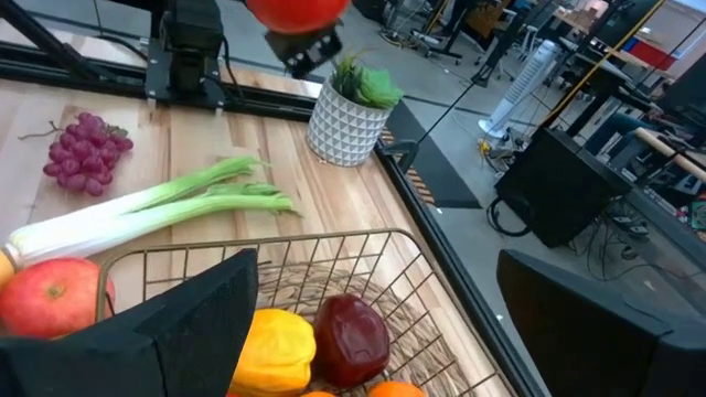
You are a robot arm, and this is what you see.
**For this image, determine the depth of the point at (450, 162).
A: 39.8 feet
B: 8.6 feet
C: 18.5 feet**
B

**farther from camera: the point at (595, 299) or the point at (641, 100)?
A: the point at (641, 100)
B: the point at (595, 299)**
A

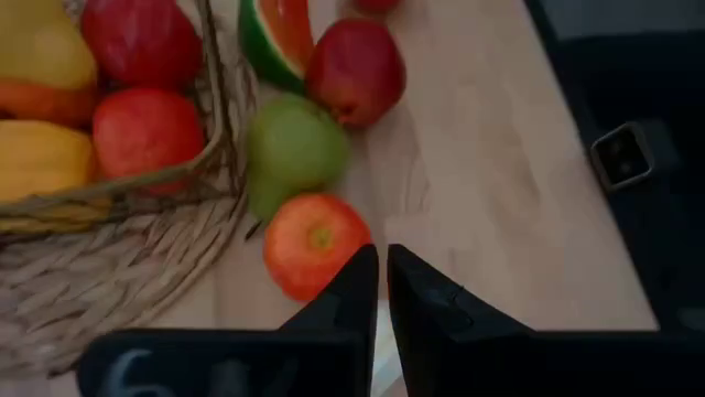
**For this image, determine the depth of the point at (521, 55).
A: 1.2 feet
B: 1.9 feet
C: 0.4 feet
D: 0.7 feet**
A

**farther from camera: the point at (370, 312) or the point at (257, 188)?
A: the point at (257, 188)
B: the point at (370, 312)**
A

